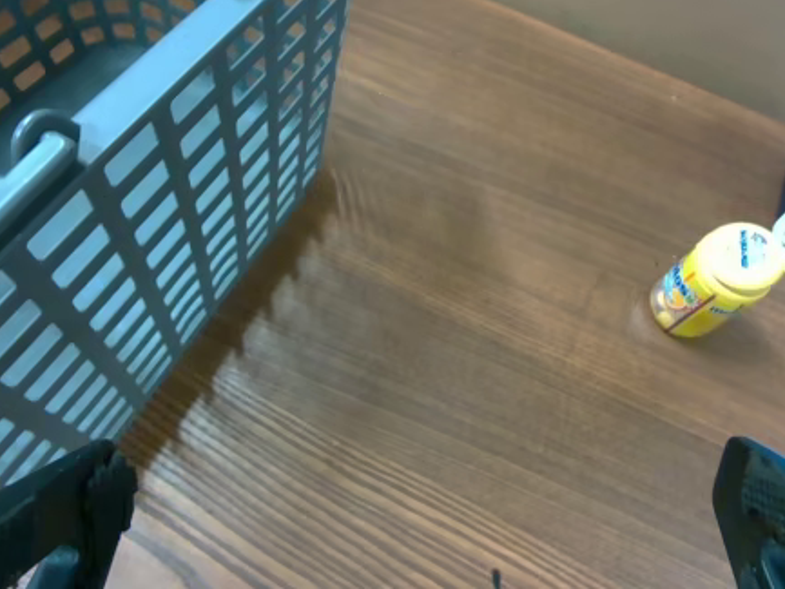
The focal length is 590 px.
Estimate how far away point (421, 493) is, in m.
0.397
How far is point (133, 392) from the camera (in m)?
0.345
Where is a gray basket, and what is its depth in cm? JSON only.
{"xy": [86, 109], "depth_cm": 17.9}
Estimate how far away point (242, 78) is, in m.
0.278
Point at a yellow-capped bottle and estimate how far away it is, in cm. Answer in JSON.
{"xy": [738, 261], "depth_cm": 40.4}
